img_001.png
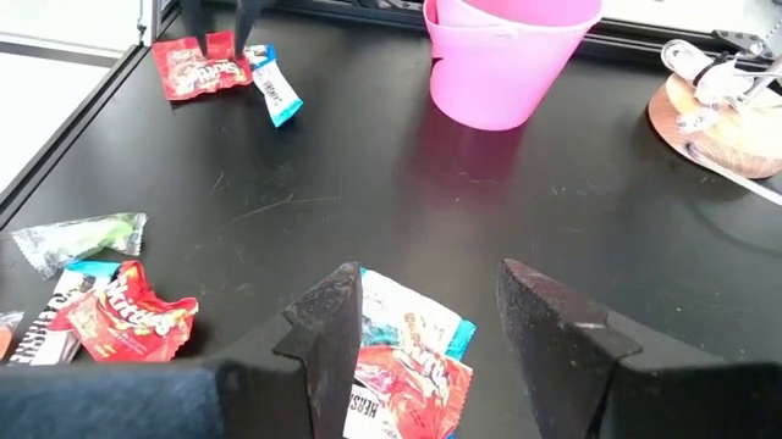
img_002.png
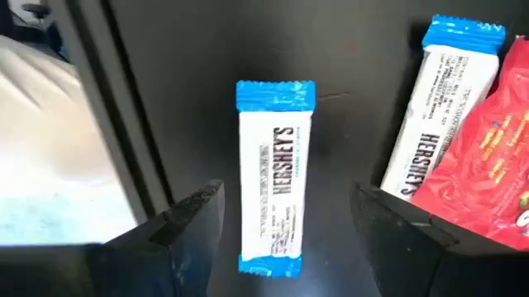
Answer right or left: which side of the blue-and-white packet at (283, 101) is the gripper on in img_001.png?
Right
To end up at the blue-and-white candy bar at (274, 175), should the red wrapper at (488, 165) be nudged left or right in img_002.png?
Left
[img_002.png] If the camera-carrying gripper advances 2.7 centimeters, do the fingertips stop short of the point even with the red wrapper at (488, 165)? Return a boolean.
False
